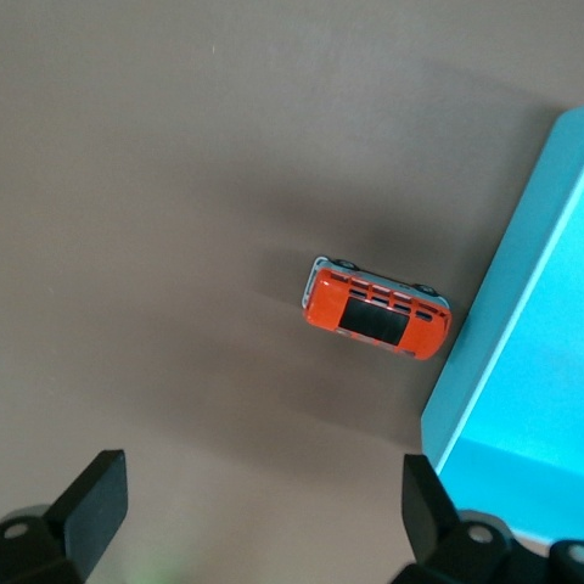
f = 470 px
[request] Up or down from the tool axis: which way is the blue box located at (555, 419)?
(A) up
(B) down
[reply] B
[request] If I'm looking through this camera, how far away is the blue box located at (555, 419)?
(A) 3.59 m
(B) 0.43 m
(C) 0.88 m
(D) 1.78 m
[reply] B
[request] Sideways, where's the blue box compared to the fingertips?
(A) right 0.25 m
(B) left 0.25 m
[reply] A
